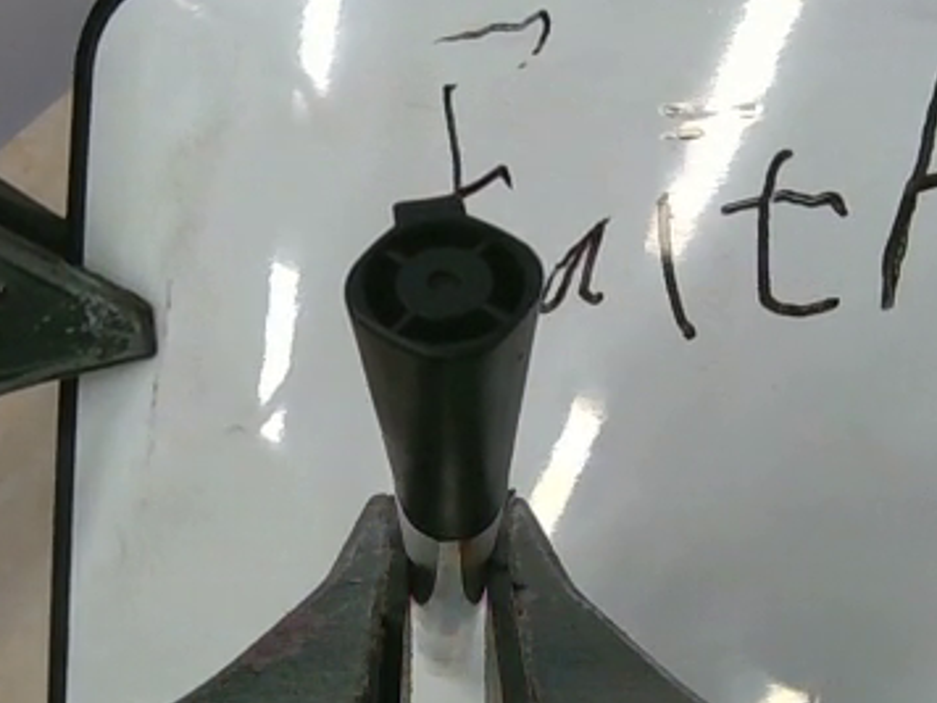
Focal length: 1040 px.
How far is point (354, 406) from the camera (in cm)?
22.6
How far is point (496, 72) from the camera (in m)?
0.213
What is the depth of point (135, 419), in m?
0.252
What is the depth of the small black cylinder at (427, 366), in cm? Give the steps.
True size ≈ 1.3 cm
Edges: (362, 356), (526, 382)
Size in pixels = √((526 - 362)² + (382 - 356)²) = 166 px
Depth = focal length · true size / size in pixels = 1040 · 1.3 / 166 = 8.1 cm
